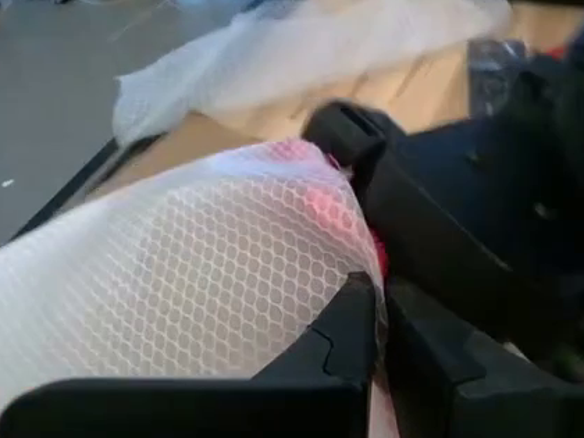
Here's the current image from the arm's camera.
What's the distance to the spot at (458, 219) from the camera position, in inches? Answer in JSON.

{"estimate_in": 4.1}

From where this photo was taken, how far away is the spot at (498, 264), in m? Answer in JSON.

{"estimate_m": 0.097}

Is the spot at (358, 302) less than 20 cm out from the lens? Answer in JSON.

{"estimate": true}

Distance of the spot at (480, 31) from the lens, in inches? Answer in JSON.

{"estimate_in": 18.5}

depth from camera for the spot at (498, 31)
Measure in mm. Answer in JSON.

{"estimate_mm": 472}

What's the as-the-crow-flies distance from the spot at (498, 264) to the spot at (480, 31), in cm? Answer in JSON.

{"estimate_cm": 45.7}

